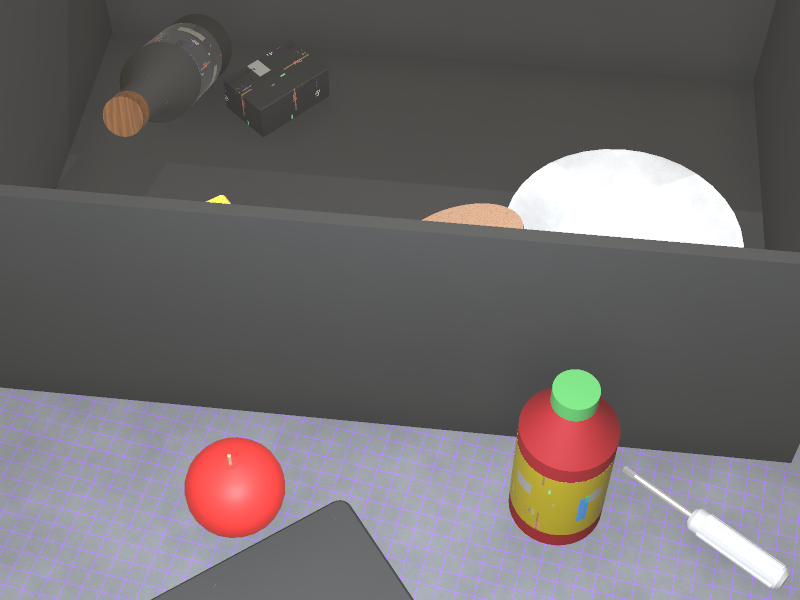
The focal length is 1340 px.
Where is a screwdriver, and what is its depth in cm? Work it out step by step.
Position in the image: (724, 539)
Endpoints: (623, 468), (785, 581)
Size in the image = sqrt((785 - 623)^2 + (581 - 468)^2) = 198 px
True size ≈ 13.1 cm
Depth = focal length * true size / size in the image = 1340 * 13.1 / 198 = 88.7 cm
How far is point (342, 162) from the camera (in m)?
1.14
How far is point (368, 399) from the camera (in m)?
0.96
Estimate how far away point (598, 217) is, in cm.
109.4
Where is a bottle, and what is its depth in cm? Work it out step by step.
Position in the image: (563, 460)
Endpoints: (515, 449), (613, 464)
Size in the image = sqrt((613 - 515)^2 + (464 - 449)^2) = 99 px
True size ≈ 6.3 cm
Depth = focal length * true size / size in the image = 1340 * 6.3 / 99 = 85.3 cm
